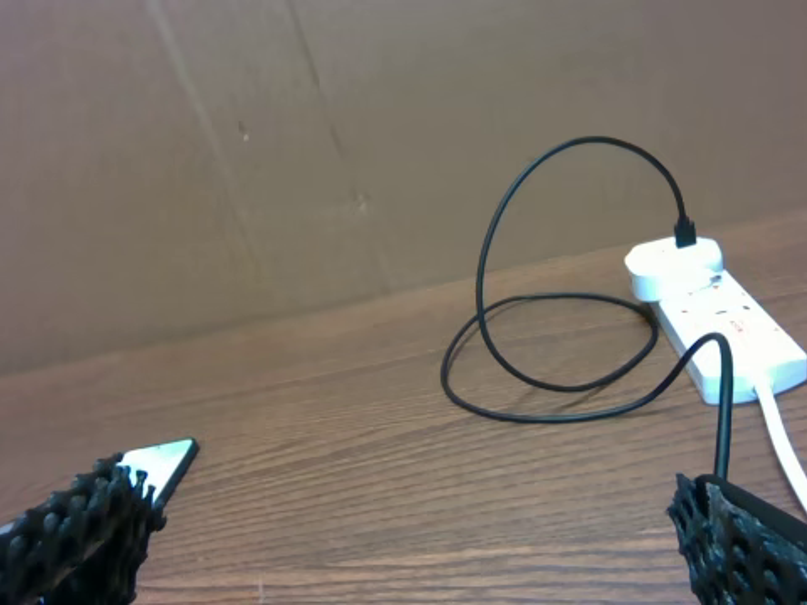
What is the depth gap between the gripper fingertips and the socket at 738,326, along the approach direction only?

26.6 centimeters

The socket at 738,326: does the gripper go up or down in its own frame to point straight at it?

down

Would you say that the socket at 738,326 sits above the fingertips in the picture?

yes

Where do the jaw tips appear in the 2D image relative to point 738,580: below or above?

above

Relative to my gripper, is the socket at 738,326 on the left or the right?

right

